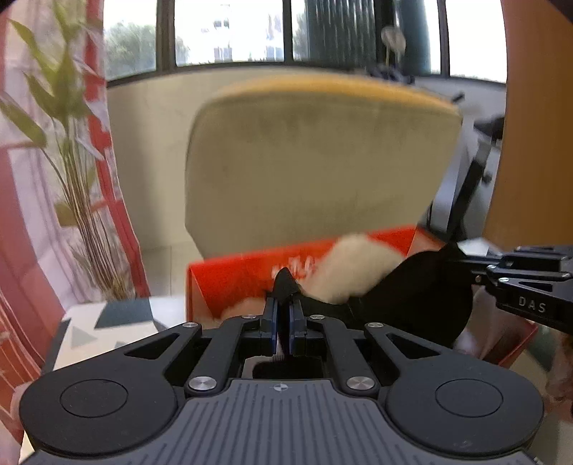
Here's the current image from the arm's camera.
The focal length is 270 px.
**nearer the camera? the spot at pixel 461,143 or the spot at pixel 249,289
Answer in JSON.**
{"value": "spot at pixel 249,289"}

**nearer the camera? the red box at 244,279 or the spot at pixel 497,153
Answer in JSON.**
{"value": "red box at 244,279"}

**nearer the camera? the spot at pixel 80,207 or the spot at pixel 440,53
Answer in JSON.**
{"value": "spot at pixel 80,207"}

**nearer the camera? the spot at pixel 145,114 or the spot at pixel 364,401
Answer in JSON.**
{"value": "spot at pixel 364,401"}

